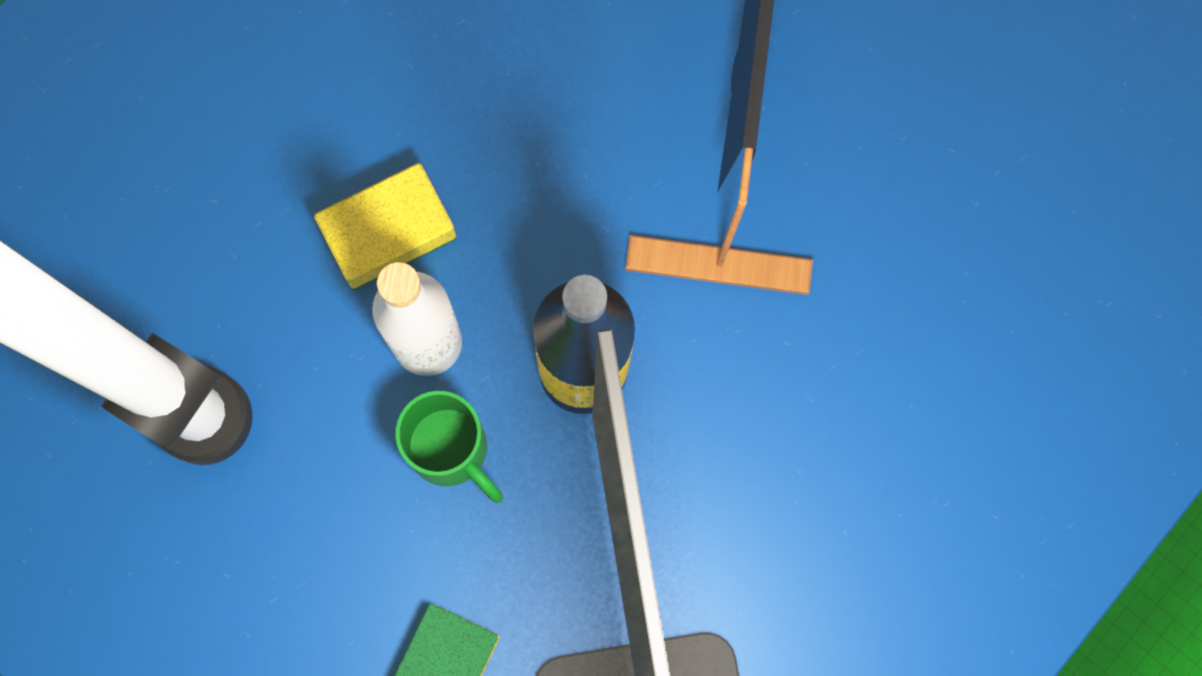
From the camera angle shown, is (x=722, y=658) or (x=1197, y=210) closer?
(x=722, y=658)

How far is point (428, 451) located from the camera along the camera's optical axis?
1374 millimetres

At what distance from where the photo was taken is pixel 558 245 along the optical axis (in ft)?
4.64

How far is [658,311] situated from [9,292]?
659 mm

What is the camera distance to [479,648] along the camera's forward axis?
1.31m

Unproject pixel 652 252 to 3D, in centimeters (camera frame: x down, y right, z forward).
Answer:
(-7.4, 4.5, 140.1)

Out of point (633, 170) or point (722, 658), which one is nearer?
point (722, 658)

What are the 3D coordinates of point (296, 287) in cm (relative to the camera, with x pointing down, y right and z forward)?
(-4.4, -26.4, 140.3)

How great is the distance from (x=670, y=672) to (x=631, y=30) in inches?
22.25

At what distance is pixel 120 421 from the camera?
1.38 metres

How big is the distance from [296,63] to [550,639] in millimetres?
554

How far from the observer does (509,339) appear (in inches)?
55.00

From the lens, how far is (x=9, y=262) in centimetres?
84.8

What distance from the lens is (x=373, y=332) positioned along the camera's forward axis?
4.582 feet

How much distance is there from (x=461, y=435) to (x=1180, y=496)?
61.5 cm

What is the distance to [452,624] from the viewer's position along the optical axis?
131.6cm
